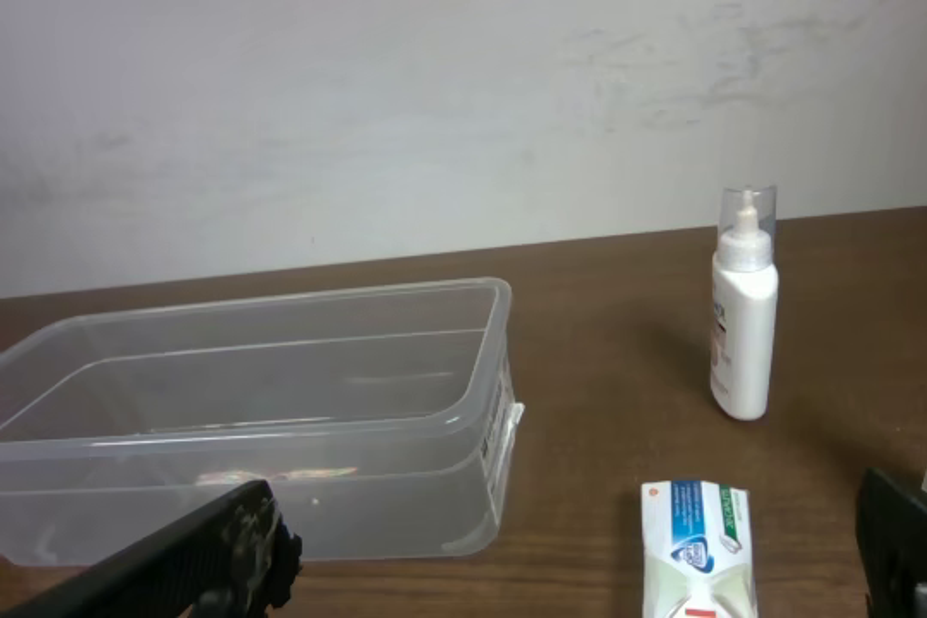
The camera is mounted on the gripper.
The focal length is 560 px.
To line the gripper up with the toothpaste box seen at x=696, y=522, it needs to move 67 mm right.
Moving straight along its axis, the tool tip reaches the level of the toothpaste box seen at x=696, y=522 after 114 mm.
